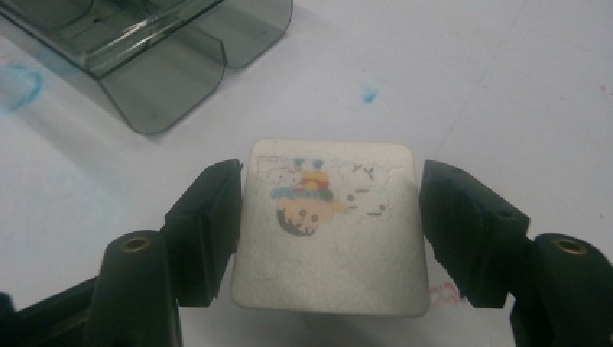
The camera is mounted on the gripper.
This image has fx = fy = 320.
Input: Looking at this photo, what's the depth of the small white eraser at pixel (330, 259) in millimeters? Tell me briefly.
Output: The camera is 85 mm from the small white eraser at pixel (330, 259).
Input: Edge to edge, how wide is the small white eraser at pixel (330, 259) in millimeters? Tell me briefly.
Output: Approximately 50 mm.
